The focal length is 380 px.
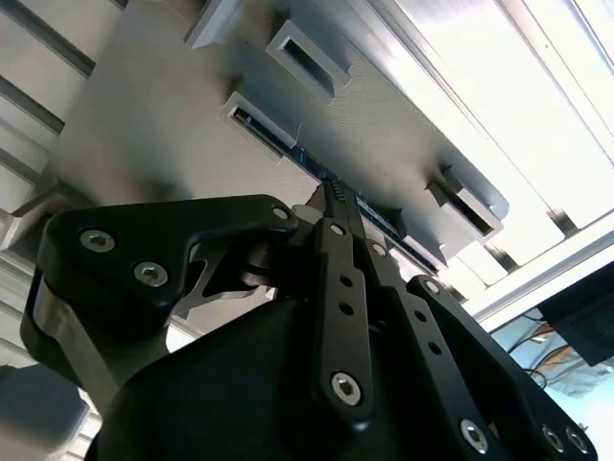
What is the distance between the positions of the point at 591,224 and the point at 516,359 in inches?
51.73

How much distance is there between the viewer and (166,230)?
89 mm

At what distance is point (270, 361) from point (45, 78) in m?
0.20

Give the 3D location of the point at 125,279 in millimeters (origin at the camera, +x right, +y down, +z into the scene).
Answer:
(-35, 10, 72)

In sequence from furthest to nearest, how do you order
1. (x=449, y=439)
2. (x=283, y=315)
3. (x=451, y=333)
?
(x=451, y=333) > (x=283, y=315) > (x=449, y=439)

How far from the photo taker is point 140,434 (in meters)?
0.05

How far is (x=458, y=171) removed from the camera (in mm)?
202

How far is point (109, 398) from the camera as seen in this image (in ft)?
0.22

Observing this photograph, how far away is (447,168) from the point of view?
202 mm

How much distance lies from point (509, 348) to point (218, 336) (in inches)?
56.85

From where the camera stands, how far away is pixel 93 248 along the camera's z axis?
2.97 inches

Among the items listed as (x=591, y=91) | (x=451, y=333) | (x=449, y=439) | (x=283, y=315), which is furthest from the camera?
(x=591, y=91)

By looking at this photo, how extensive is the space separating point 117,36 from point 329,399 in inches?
7.28

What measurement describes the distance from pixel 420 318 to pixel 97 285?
75 mm

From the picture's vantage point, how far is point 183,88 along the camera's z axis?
7.28 inches

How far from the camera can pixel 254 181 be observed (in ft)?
0.69

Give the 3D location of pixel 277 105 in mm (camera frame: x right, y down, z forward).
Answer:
(-14, -60, 187)

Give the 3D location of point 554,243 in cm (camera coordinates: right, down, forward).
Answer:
(15.3, 1.0, 23.1)

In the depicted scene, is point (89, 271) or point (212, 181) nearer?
point (89, 271)

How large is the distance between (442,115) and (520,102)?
3.8 centimetres

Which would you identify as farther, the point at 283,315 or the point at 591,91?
the point at 591,91

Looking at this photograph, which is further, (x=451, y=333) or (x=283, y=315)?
(x=451, y=333)

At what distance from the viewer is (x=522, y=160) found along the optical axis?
0.20 metres
